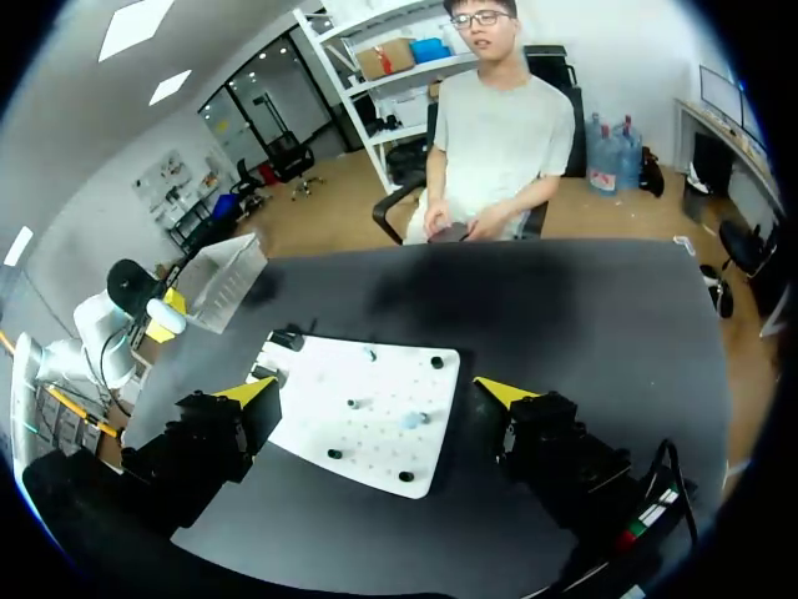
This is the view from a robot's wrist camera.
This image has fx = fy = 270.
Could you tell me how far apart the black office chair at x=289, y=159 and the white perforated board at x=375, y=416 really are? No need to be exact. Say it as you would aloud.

Three hundred forty-six centimetres

